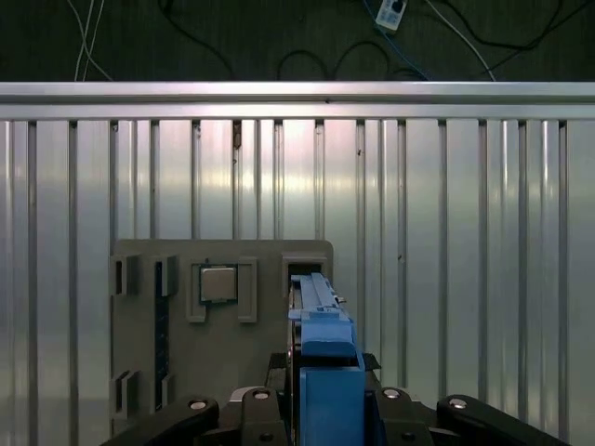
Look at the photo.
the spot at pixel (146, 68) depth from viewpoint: 119.4 centimeters
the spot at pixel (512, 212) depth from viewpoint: 35.8 centimeters
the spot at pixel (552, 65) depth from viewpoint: 120.0 centimeters
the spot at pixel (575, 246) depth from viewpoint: 35.8 centimeters
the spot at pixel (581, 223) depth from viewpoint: 35.8 centimeters
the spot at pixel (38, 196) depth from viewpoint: 35.4 centimeters
